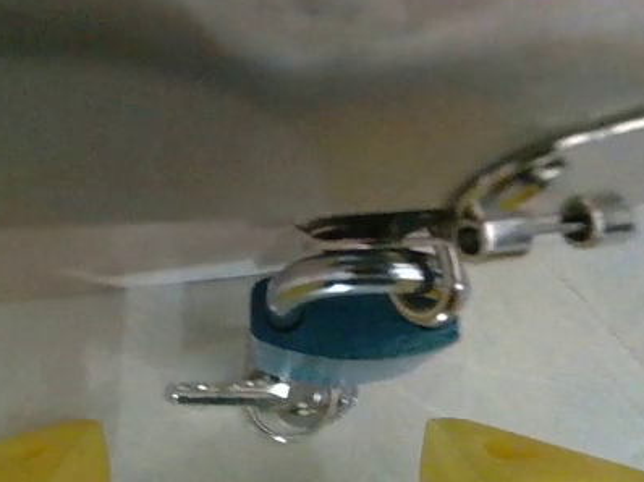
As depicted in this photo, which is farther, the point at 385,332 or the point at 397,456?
the point at 397,456

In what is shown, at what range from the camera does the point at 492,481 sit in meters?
0.074

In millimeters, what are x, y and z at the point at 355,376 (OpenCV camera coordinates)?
(4, 18, 88)

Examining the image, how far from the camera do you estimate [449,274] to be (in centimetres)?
7.7

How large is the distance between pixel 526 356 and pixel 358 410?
0.042 metres

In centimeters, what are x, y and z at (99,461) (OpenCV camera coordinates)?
(-3.2, 3.1, 8.8)

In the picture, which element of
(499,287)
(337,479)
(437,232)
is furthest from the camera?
(499,287)

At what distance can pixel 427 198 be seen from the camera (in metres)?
0.073

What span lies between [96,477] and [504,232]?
0.063 meters

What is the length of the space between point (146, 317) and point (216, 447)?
0.078 feet

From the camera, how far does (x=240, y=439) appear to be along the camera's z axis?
10.5 cm

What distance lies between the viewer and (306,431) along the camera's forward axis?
109 mm

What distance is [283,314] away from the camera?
3.20 inches

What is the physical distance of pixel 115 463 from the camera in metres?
0.095

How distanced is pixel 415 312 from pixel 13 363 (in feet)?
0.194

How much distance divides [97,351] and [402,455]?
0.191ft

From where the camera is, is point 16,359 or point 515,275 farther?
point 515,275

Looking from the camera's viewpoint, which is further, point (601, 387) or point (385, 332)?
point (601, 387)

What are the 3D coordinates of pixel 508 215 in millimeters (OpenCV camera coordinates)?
(21, -3, 73)

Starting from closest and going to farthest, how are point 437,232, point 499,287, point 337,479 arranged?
1. point 437,232
2. point 337,479
3. point 499,287

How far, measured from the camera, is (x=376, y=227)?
0.251 ft

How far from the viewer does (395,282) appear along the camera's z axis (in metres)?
0.075
